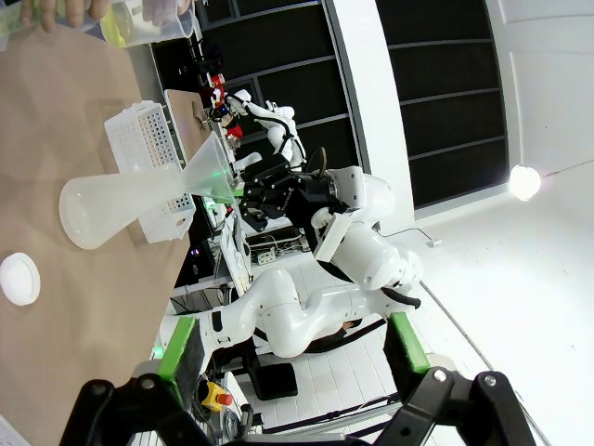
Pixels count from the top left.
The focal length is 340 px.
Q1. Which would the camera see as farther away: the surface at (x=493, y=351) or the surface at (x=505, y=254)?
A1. The surface at (x=505, y=254).

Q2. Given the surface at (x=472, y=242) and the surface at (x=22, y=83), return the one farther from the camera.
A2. The surface at (x=472, y=242).

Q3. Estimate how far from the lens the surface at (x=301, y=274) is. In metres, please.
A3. 4.49 m.

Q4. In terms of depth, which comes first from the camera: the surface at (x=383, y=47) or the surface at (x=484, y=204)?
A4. The surface at (x=383, y=47).

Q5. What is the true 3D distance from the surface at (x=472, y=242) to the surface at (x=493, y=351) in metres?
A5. 1.81 m.

